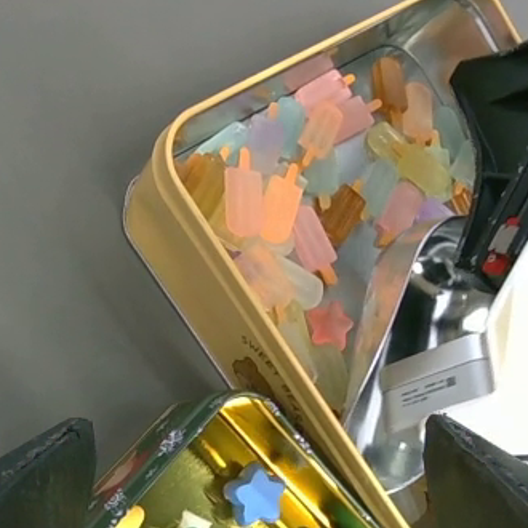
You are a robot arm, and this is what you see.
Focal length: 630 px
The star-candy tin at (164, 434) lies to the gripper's left.
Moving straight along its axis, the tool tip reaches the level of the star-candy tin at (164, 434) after 1.2 inches.
